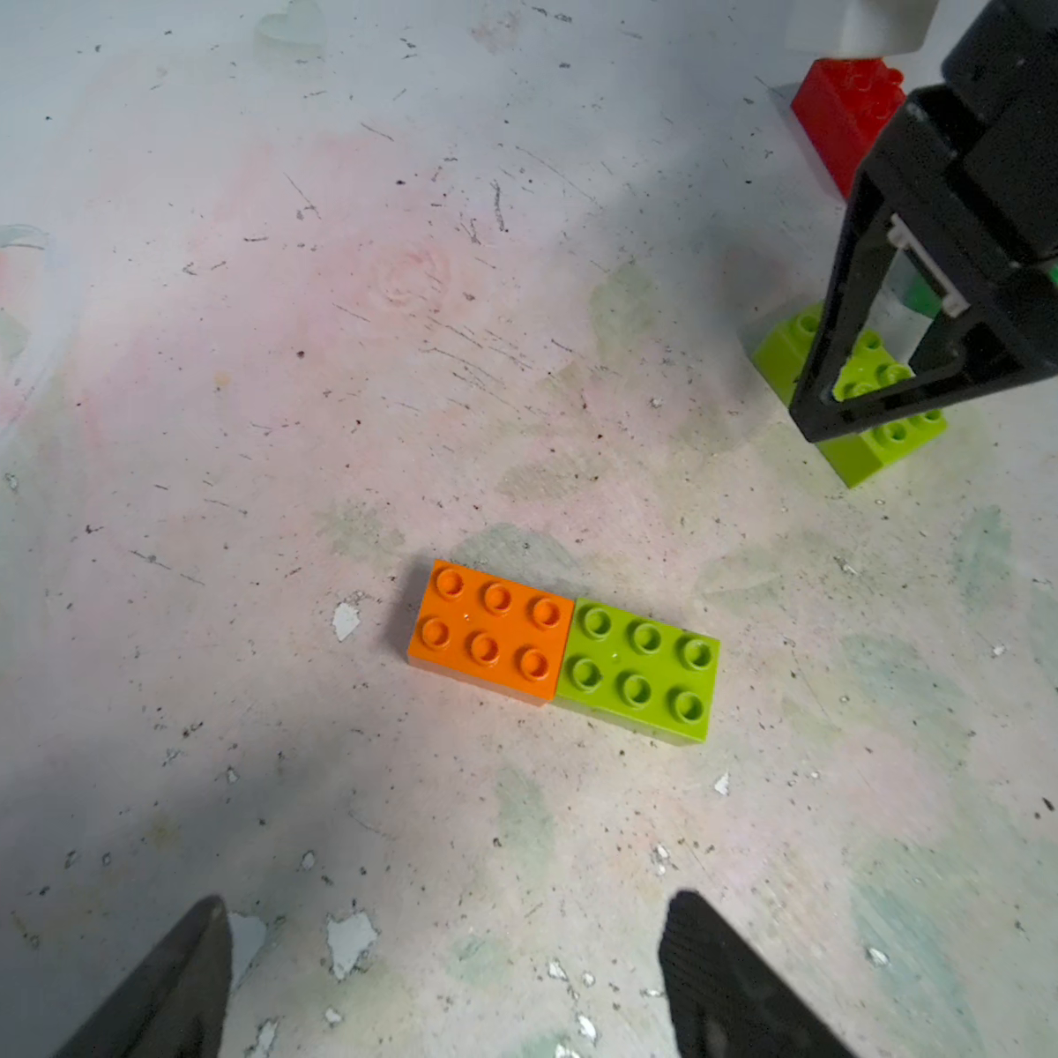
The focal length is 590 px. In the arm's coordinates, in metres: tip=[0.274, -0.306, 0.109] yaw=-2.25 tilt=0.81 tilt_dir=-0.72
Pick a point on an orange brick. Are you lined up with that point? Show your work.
Orange brick: at (493, 626)
Spot straight below the gripper: (434, 847)
Gap right in the picture ≈ 0.017 m
Gap up in the picture ≈ 0.061 m
Picture right, in the arm's axes = (cos(yaw), sin(yaw)) = (cos(-2.25), sin(-2.25)) = (-0.628, -0.778)
Picture up, in the arm's axes = (-sin(yaw), cos(yaw)) = (0.778, -0.628)
Move = gap right * picture right + gap up * picture up = 0.017 * (-0.628, -0.778) + 0.061 * (0.778, -0.628) = (0.037, -0.052) m
Target = tip + move = (0.274, -0.306) + (0.037, -0.052) = (0.311, -0.358) m
Distance to move = sqrt(0.037^2 + (-0.052)^2) = 0.064 m
Lined up (within 0.02 m)? 0.064 >= 0.02, so no
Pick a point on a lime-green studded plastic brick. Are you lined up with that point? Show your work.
Lime-green studded plastic brick: at (639, 670)
Spot straight below the gripper: (434, 847)
Gap right in the picture ≈ 0.063 m
Gap up in the picture ≈ 0.048 m
Picture right, in the arm's axes = (cos(yaw), sin(yaw)) = (cos(-2.25), sin(-2.25)) = (-0.628, -0.778)
Picture up, in the arm's axes = (-sin(yaw), cos(yaw)) = (0.778, -0.628)
Move = gap right * picture right + gap up * picture up = 0.063 * (-0.628, -0.778) + 0.048 * (0.778, -0.628) = (-0.002, -0.079) m
Target = tip + move = (0.274, -0.306) + (-0.002, -0.079) = (0.272, -0.385) m
Distance to move = sqrt((-0.002)^2 + (-0.079)^2) = 0.079 m
Lined up (within 0.02 m)? 0.079 >= 0.02, so no
